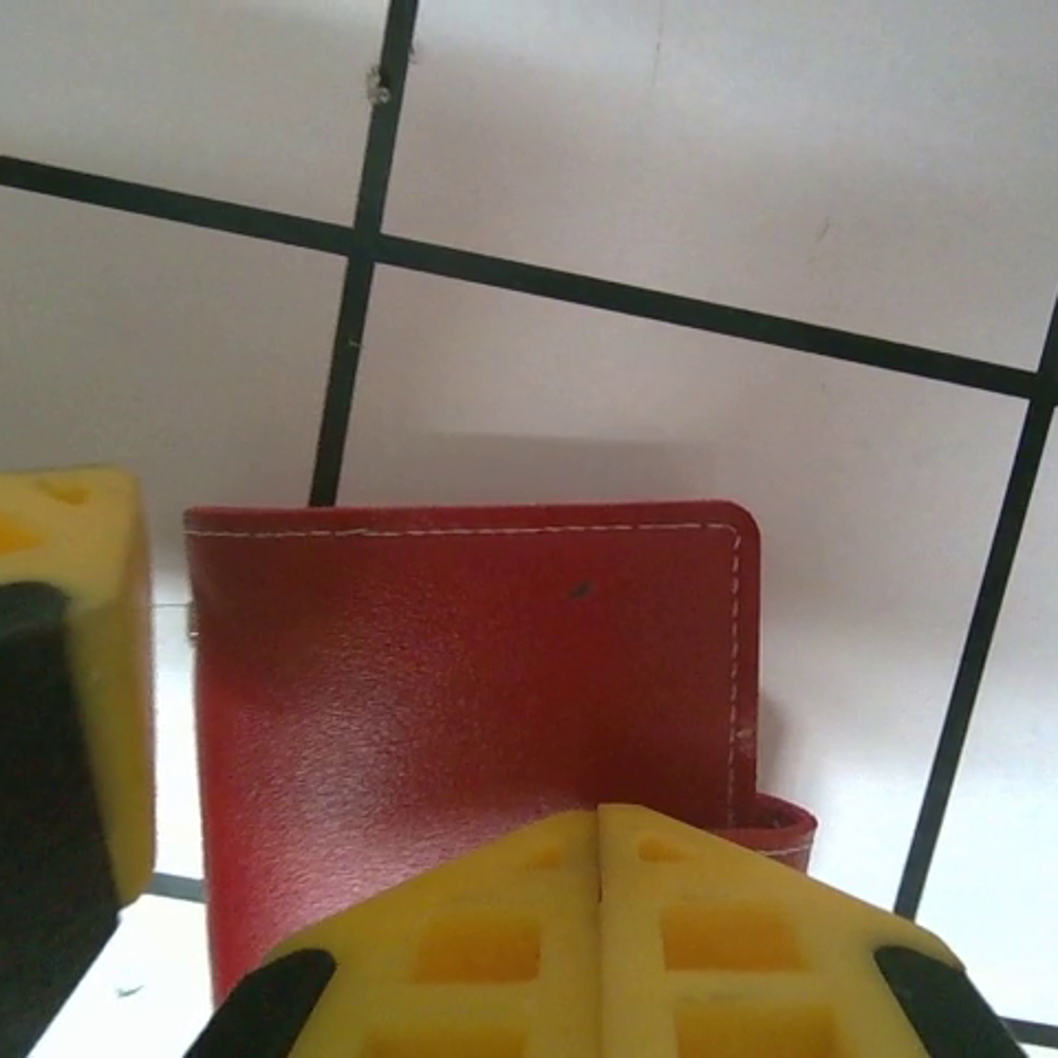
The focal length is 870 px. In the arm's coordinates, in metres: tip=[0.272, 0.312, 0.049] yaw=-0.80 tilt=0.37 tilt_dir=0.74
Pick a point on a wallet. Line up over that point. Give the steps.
Wallet: pixel (468, 684)
Where the gripper would land: (594, 787)
Error right in the image ≈ -0.016 m
Error up in the image ≈ 0.014 m
Image right, in the arm's axes = (cos(yaw), sin(yaw)) = (cos(-0.80), sin(-0.80)) = (0.697, -0.717)
Image up, in the arm's axes = (-sin(yaw), cos(yaw)) = (0.717, 0.697)
Move = error right × image right + error up × image up = -0.016 × (0.697, -0.717) + 0.014 × (0.717, 0.697) = (-0.001, 0.021) m
Target = tip + move = (0.272, 0.312) + (-0.001, 0.021) = (0.271, 0.333) m
Distance to move = √((-0.001)² + 0.021²) = 0.021 m
Lined up before moving (within 0.02 m)? 0.021 ≥ 0.02, so no
